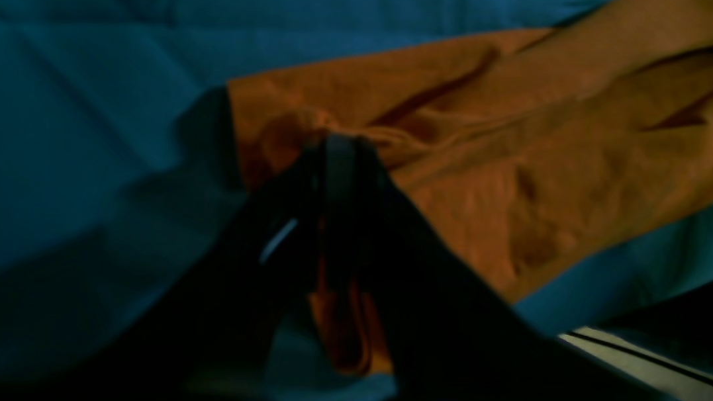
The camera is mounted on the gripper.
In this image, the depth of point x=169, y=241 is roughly 5.5 inches.
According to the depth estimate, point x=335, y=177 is 3.7 inches from the camera.
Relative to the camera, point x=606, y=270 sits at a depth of 8.7 inches.
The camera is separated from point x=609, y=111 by 7.7 inches.
